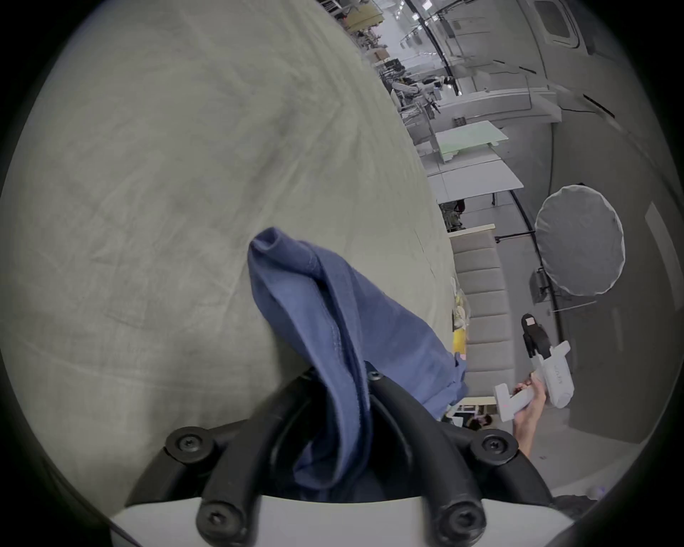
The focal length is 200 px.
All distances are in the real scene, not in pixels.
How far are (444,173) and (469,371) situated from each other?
10.879ft

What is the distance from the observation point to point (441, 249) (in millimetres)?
739

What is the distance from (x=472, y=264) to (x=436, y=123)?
5.224 m

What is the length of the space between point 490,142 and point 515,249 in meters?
4.944

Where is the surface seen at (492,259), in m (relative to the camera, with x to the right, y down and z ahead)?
(0.995, -0.096, 1.105)

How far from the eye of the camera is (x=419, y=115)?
3073 mm

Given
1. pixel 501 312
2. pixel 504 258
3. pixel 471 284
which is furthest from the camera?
pixel 504 258

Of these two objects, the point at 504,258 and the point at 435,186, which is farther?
the point at 504,258

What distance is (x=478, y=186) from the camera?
2394 millimetres

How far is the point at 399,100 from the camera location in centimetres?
276.7

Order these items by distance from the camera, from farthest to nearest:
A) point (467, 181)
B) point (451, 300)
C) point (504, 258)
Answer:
point (504, 258)
point (467, 181)
point (451, 300)

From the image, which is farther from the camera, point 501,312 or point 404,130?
point 501,312

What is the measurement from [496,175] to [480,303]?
2638 millimetres

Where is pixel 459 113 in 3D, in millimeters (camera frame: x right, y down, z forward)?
(3128, -4304, 3694)

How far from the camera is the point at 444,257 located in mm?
788

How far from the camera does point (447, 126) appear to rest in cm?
407.7

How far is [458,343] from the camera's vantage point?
0.764 m

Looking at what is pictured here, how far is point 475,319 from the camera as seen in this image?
102.3 cm

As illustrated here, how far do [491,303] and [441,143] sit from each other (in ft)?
11.817

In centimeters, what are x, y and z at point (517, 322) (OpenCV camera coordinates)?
(551.9, 150.5, 469.2)

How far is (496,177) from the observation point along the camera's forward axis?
2.288 meters

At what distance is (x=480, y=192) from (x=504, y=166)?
91.8cm
